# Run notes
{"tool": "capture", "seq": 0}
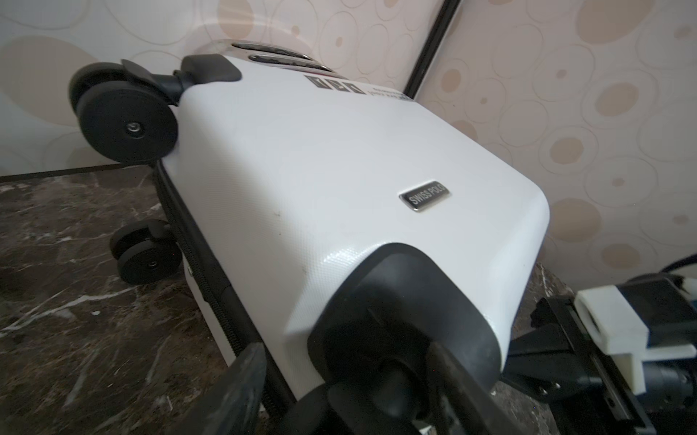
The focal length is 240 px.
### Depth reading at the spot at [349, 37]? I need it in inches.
about 21.3 inches

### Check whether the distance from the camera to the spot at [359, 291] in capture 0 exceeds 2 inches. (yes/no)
yes

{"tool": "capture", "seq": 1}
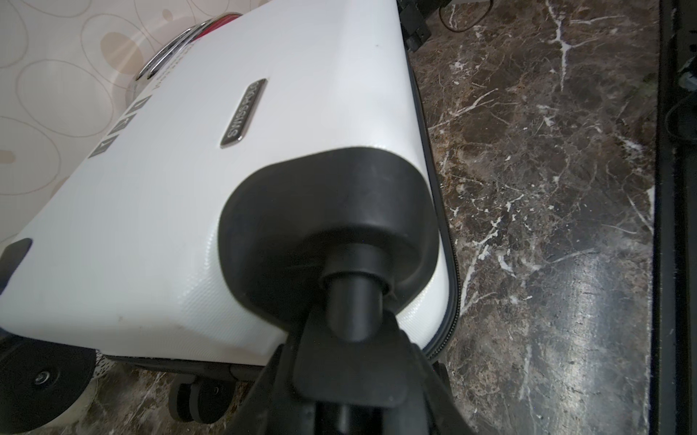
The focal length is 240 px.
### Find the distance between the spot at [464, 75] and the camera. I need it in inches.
about 17.4 inches

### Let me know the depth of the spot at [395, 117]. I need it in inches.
about 4.4 inches

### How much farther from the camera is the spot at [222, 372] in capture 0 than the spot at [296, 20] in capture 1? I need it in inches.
2.2 inches

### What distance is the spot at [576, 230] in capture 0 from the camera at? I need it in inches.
about 23.3 inches

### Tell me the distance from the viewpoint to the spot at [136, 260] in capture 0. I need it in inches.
about 9.5 inches

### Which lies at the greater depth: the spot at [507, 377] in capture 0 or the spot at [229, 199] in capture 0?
the spot at [507, 377] in capture 0

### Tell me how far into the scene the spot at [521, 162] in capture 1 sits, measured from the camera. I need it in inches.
about 13.1 inches

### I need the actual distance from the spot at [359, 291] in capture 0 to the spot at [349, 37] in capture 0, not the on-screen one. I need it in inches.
about 23.5 inches

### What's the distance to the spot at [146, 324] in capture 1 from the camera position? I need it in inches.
about 4.0 inches

